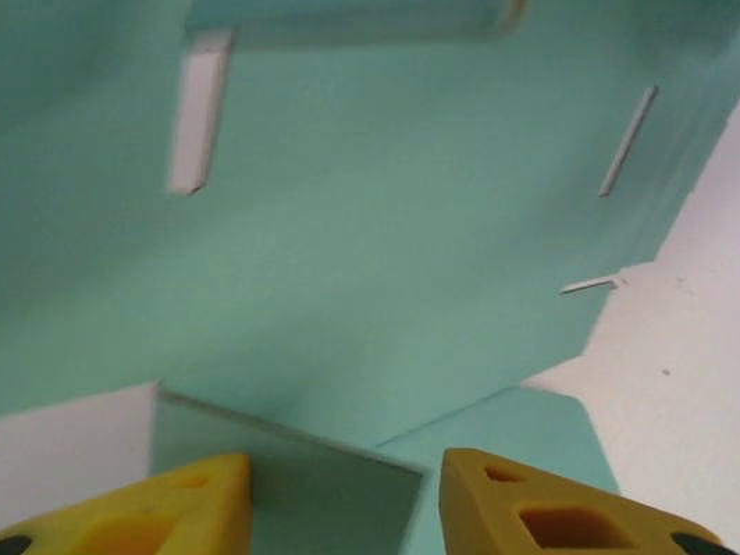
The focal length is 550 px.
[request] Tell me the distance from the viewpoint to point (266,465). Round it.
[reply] 9 cm.
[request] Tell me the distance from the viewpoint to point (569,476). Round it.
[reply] 22 cm.
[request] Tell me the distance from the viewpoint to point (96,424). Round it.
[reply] 16 cm.
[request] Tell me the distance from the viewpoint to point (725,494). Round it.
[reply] 24 cm.
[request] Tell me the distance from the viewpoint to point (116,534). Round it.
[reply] 7 cm.
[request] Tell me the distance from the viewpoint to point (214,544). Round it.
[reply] 7 cm.
